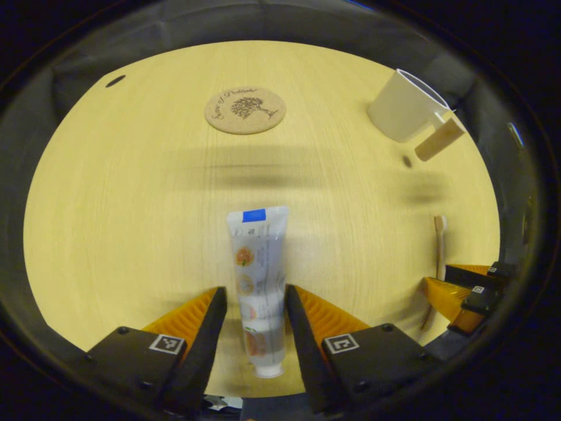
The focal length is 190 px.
distance camera to the coaster - 0.178 meters
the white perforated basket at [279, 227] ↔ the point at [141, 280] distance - no white perforated basket in this image
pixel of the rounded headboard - rounded headboard not found
